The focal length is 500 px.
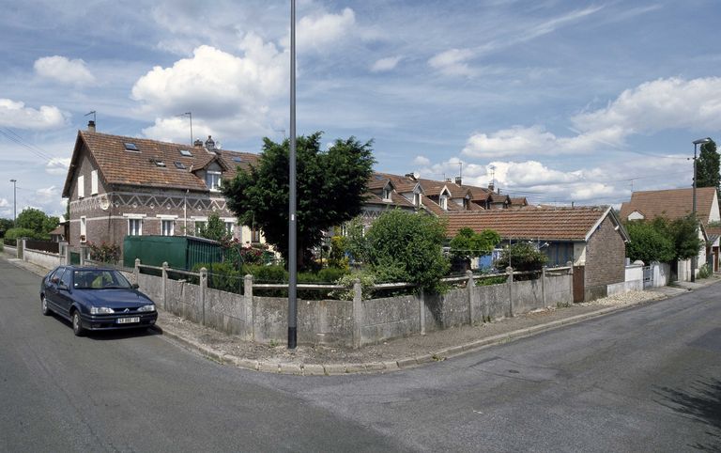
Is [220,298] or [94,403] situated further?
[220,298]

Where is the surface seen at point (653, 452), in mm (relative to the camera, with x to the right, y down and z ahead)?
(3182, 2449, 5375)

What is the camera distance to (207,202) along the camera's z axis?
94.6 ft

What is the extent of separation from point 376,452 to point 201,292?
8.29 metres

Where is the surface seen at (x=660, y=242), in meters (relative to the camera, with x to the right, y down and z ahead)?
(16.68, 0.86, 27.56)

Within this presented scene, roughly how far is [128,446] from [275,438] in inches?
59.5

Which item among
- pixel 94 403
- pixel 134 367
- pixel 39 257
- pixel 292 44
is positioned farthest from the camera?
pixel 39 257

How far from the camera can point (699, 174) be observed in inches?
2420

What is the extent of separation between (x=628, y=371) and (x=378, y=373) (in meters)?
4.56

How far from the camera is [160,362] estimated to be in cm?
894

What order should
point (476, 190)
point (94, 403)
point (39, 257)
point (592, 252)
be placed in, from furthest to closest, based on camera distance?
point (476, 190) > point (39, 257) > point (592, 252) > point (94, 403)

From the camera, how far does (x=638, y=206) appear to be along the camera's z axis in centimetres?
5856

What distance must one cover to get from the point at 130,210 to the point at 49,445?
911 inches

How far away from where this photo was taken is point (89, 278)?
1209cm

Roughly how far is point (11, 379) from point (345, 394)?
502 centimetres

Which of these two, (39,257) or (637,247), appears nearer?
(637,247)

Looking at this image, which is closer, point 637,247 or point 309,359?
point 309,359

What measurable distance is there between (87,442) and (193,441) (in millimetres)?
1082

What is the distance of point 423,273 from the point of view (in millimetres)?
11453

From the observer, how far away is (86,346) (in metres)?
9.94

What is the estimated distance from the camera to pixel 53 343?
1006cm

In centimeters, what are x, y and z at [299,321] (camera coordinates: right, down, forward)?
(-126, 199, 1034)

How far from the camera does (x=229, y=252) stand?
15500 millimetres
